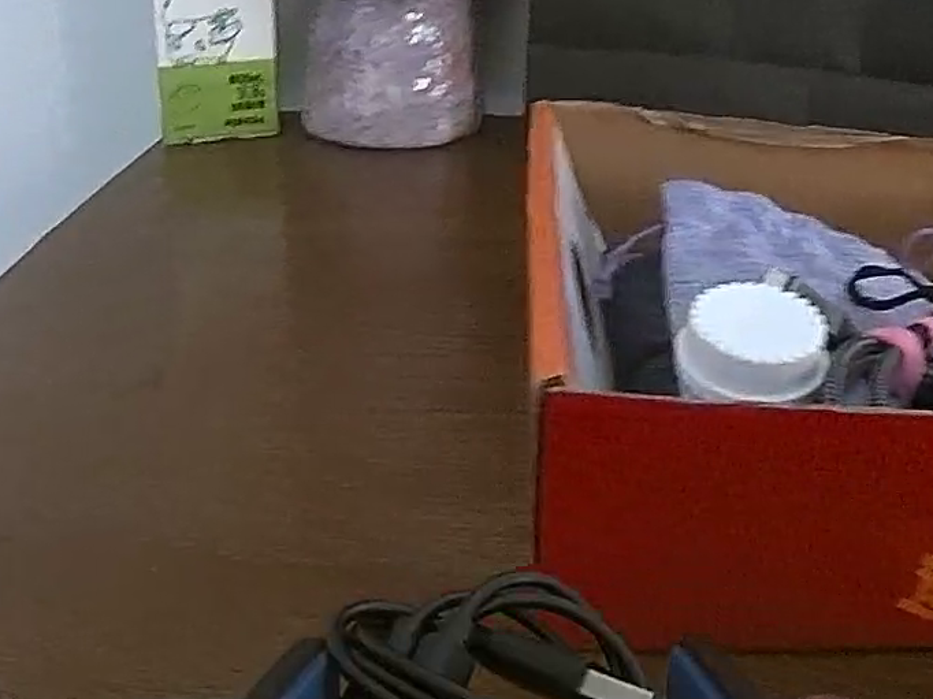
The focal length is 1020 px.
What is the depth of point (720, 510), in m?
0.210
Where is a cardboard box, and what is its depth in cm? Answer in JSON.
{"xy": [755, 528], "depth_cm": 21.2}
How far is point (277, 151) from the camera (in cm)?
56.3
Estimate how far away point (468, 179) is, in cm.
51.8
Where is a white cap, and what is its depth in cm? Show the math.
Location: (755, 342)
Endpoints: (675, 342), (825, 342)
Size in pixels = 825 - 675 = 150 px
Real size: about 4.0 cm
Depth = focal length * real size / size in pixels = 1020 * 4.0 / 150 = 27.2 cm
